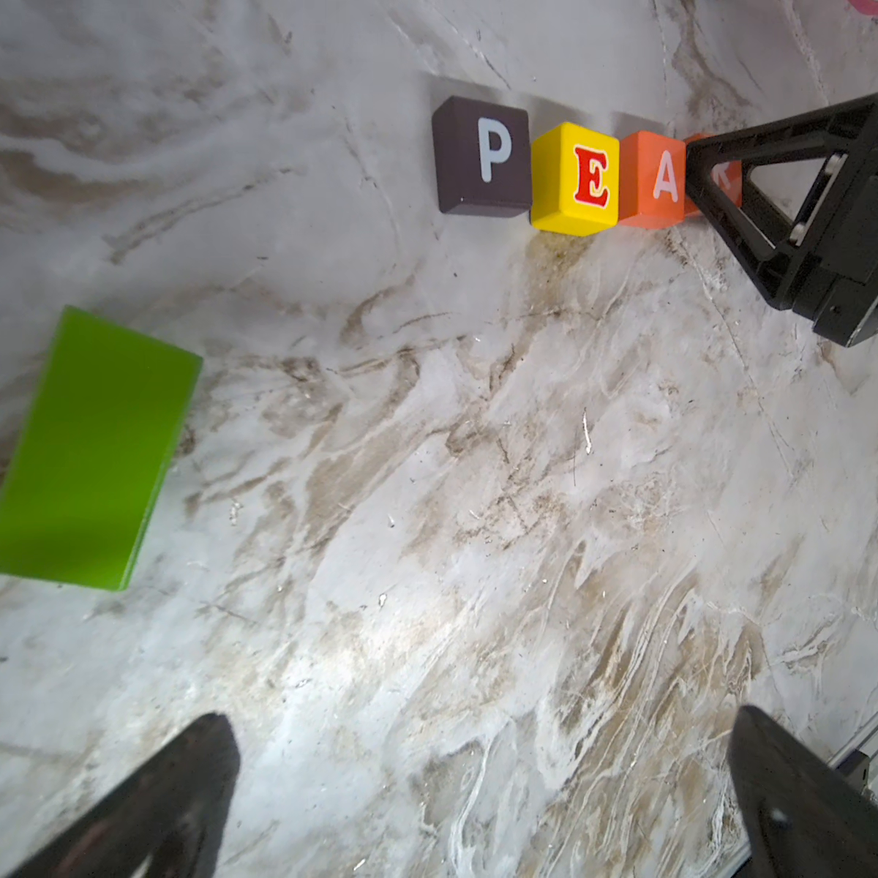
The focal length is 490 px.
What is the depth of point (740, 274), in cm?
26.6
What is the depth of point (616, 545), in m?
0.24
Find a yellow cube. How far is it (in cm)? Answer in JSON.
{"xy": [575, 156], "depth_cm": 17.0}
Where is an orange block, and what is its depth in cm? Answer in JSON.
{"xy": [653, 203], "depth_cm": 19.8}
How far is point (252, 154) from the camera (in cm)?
14.0
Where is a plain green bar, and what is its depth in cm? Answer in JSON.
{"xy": [83, 483], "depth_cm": 11.7}
